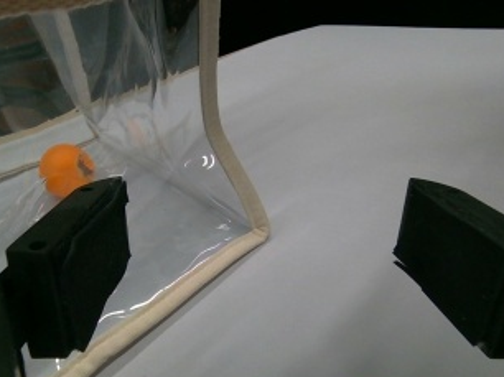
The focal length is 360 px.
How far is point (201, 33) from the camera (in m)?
0.166
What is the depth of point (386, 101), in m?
0.356
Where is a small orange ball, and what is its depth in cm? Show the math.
Location: (68, 167)
Opposite edges: (45, 179), (86, 155)
Size in the image = sqrt((86 - 45)^2 + (179 - 155)^2) = 48 px
Real size ≈ 3.4 cm
Depth = focal length * real size / size in the image = 360 * 3.4 / 48 = 25.5 cm
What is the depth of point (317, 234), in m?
0.210
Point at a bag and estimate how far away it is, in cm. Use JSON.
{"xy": [23, 78], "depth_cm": 37.8}
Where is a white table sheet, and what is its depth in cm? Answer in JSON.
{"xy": [363, 107], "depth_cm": 35.0}
